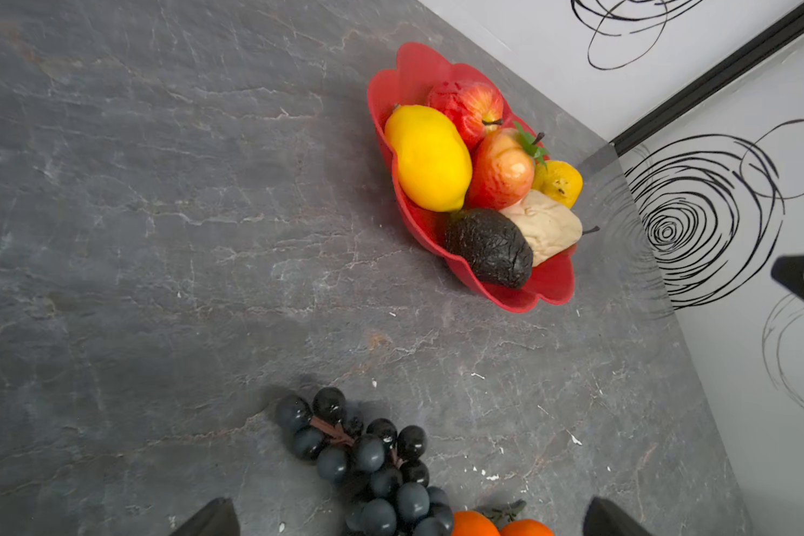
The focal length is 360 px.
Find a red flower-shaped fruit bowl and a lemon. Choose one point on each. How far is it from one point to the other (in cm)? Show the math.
Red flower-shaped fruit bowl: at (399, 86), depth ≈ 30.1 cm
Lemon: at (435, 164), depth ≈ 28.3 cm
Difference across the image ≈ 7.3 cm
Depth difference = 30.1 - 28.3 = 1.8 cm
Total distance = sqrt(difference across the image^2 + depth difference^2) = sqrt(7.3^2 + 1.8^2) = 7.5 cm
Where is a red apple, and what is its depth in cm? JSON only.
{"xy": [471, 102], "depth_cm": 30.7}
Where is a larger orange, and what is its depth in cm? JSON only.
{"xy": [475, 533], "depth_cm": 21.4}
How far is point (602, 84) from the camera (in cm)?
67.4
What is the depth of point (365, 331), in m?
0.26
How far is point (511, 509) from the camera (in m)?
0.28
